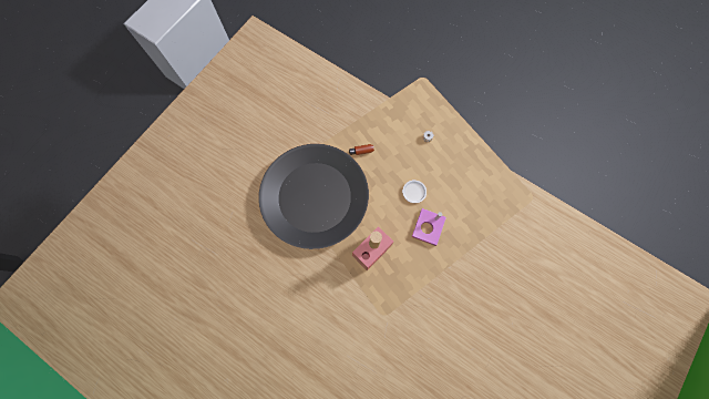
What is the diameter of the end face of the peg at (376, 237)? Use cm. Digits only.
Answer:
2.1
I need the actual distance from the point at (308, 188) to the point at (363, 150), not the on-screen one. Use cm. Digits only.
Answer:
14.5
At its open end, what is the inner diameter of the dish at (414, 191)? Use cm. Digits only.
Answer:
4.5
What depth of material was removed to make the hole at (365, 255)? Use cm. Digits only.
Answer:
2.9
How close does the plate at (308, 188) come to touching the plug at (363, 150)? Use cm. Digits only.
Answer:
1.3
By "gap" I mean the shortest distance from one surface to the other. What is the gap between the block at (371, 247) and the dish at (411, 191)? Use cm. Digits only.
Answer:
9.2
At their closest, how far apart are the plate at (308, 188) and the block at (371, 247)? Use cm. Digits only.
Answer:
3.1
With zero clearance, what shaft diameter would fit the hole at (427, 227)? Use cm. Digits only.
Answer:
2.6
